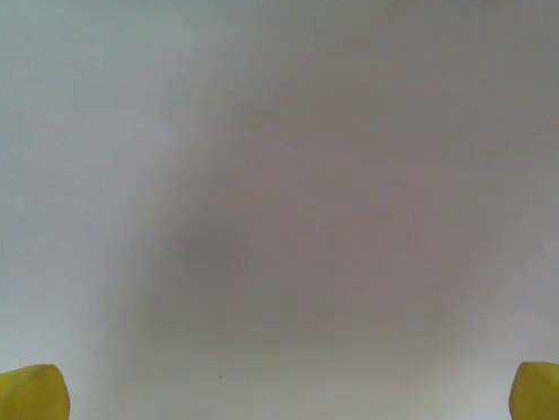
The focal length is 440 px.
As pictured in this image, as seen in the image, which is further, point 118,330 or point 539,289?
point 539,289

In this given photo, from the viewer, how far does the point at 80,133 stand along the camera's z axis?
0.555 ft

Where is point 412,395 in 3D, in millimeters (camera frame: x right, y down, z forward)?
(56, 78, 182)

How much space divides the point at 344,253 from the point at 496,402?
0.309ft

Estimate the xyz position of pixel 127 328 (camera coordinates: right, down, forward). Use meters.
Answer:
(-0.058, 0.045, 0.167)

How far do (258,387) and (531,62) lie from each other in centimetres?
18.7

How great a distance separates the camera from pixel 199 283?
172 mm

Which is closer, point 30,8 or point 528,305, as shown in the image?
point 30,8

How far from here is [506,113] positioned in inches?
7.80

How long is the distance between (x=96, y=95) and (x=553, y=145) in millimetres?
199

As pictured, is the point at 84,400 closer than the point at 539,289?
Yes

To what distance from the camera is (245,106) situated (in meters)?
0.180

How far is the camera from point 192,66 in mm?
178

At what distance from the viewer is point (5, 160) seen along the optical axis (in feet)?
0.539

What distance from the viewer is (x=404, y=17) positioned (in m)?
0.193

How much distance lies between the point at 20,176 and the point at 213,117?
0.075m

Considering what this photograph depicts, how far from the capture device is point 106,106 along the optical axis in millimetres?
171

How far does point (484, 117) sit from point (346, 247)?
8.6 centimetres

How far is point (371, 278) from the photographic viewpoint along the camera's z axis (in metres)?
0.183

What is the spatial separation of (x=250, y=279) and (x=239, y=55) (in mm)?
90

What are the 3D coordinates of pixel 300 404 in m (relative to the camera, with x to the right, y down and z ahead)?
(0.009, 0.078, 0.175)
